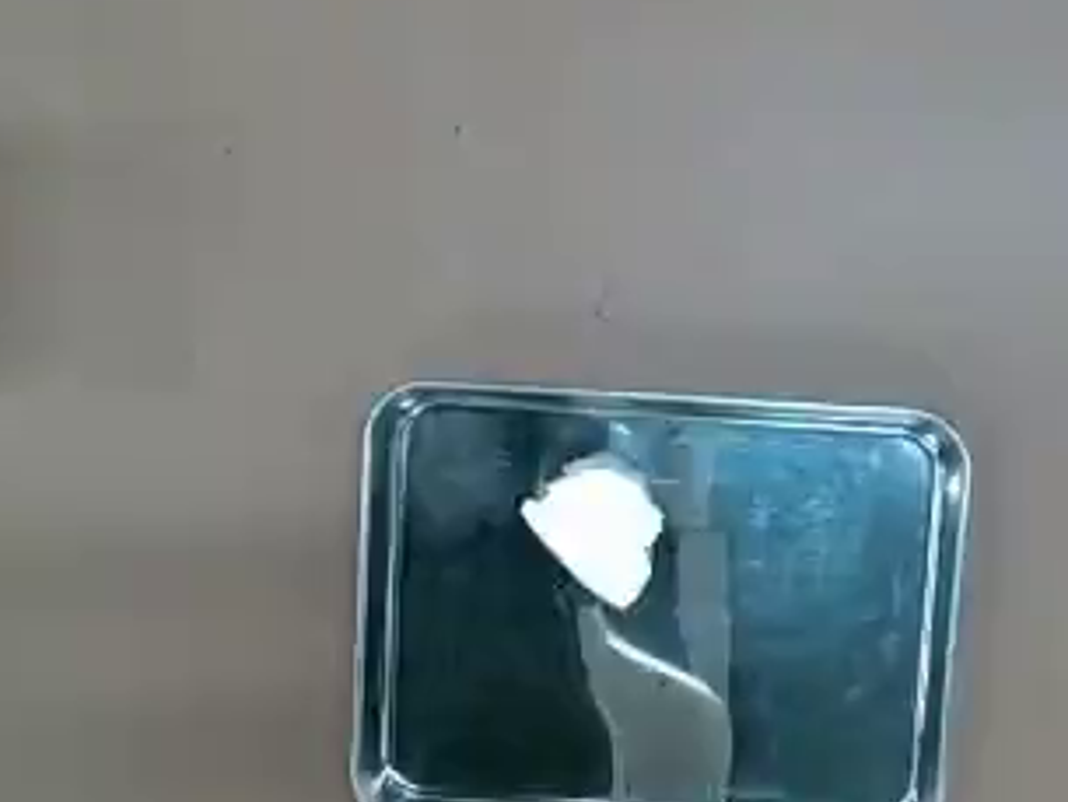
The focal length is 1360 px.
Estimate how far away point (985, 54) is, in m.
0.589
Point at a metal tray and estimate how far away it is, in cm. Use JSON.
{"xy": [758, 709], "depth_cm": 61.0}
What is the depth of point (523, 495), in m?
0.605
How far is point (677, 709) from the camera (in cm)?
61.1
